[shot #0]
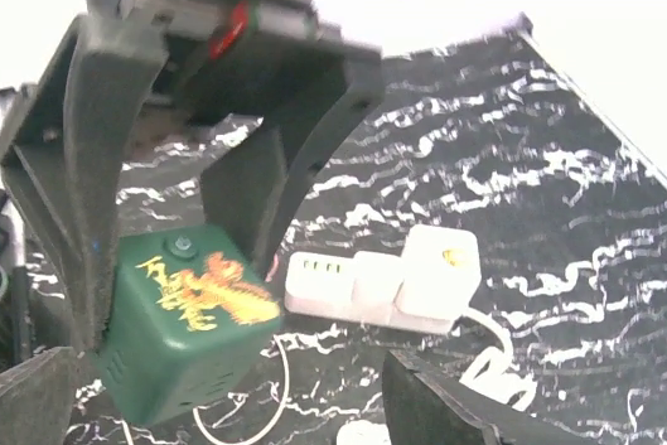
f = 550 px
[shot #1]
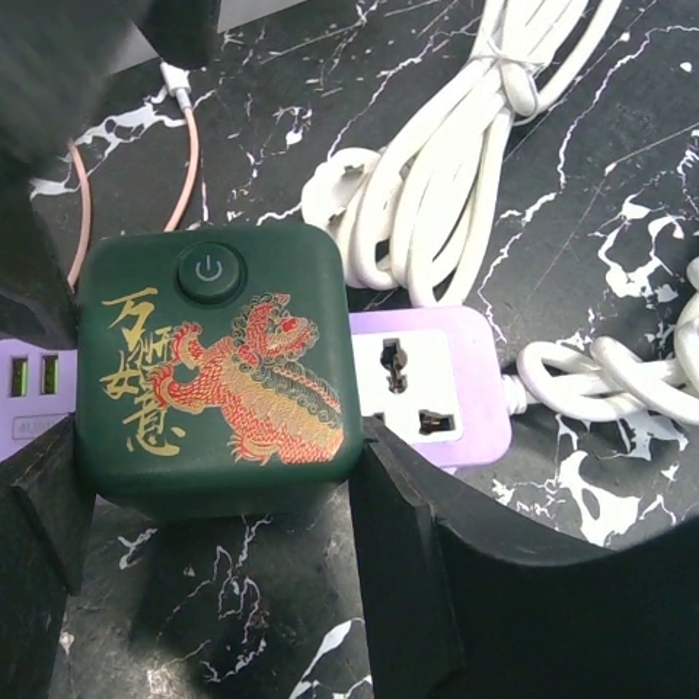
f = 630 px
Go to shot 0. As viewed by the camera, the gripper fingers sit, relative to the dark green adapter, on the right.
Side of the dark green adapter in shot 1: left.
